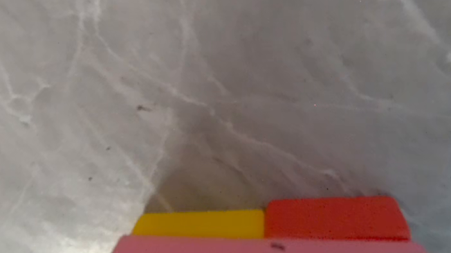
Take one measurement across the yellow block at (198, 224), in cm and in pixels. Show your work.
Physical span ≈ 2.8 cm
Edges: (136, 224), (264, 224)
Span in pixels = 264 − 136 = 128 px
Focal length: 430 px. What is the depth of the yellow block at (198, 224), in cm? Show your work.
Depth = focal length × physical span ÷ span in pixels = 430 × 2.8 ÷ 128 = 9.4 cm
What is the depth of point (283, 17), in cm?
9.4
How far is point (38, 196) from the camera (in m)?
0.104
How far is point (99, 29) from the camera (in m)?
0.096
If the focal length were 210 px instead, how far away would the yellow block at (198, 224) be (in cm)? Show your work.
Depth = focal length × physical span ÷ span in pixels = 210 × 2.8 ÷ 128 = 4.6 cm
